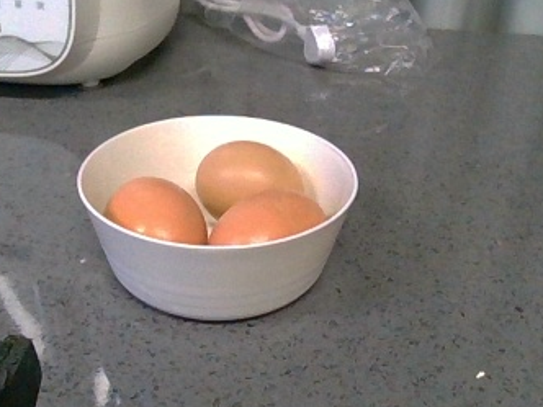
The distance from the camera to point [437, 216] is 14 inches.
Along the camera's viewing axis, point [154, 64] is 22 inches out.
The z-distance from the camera to point [457, 195] is 15 inches.
Point [404, 383] sits 10 inches from the camera.
